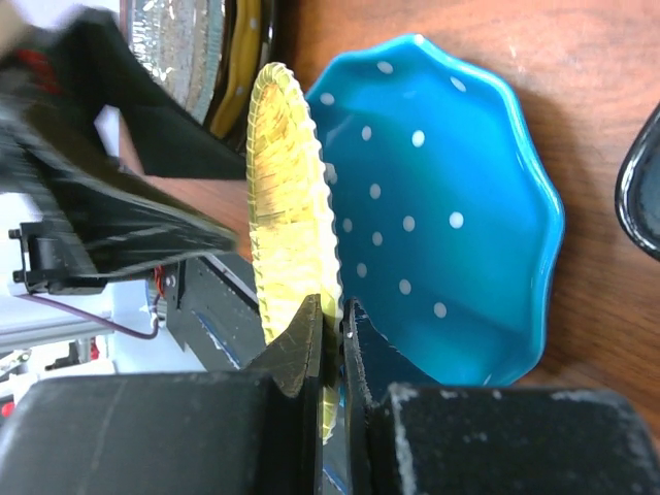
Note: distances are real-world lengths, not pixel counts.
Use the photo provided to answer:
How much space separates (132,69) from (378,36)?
140 mm

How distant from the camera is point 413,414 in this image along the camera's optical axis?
0.032 meters

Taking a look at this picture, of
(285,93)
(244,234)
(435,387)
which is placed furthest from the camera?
(244,234)

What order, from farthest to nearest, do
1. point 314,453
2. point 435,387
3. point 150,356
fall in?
point 150,356 > point 314,453 > point 435,387

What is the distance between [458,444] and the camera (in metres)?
0.030

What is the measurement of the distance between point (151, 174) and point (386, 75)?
0.565 feet

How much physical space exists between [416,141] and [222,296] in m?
0.275

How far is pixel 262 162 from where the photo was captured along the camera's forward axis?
0.785 feet

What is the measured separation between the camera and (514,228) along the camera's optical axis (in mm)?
161

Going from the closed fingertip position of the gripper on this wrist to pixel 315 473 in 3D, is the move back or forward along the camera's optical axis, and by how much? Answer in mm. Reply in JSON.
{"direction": "back", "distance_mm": 79}

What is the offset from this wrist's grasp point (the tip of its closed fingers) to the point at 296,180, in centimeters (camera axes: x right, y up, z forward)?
(-1.9, 5.3, 4.8)

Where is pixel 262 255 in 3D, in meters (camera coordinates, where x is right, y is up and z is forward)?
(-0.047, -0.001, 0.252)

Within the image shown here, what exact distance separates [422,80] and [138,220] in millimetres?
156

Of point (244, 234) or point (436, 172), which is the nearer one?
point (436, 172)

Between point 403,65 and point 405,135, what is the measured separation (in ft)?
0.106

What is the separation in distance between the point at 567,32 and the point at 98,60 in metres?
0.231

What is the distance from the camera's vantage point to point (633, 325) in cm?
14.3

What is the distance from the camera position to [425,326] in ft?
0.664

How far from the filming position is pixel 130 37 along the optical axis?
376 mm

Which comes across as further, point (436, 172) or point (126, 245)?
point (126, 245)

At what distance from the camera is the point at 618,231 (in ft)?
0.473

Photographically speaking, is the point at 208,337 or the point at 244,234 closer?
the point at 244,234

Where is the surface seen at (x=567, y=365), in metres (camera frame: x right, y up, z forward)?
(0.092, -0.045, 0.161)

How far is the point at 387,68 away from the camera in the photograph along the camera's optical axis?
7.73 inches

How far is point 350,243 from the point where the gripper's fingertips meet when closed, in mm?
95

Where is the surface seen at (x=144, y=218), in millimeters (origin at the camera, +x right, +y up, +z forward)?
(-99, 18, 207)

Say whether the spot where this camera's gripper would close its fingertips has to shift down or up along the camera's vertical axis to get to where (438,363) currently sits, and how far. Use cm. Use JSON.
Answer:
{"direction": "down", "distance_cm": 3.5}
